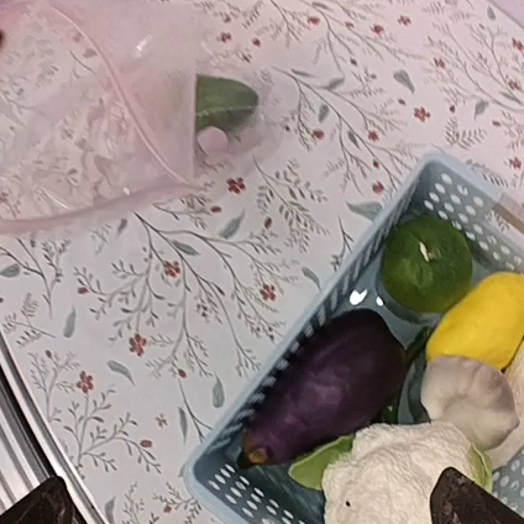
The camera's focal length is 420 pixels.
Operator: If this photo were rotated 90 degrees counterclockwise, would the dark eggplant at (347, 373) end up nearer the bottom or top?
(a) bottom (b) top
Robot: b
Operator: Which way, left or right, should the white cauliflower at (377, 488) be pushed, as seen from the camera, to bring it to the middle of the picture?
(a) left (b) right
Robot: a
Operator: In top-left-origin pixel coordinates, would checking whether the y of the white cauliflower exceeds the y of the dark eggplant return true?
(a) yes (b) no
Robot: a
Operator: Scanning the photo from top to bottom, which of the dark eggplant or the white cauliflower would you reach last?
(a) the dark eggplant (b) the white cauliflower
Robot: b
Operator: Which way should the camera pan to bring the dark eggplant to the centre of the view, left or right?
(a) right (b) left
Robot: a
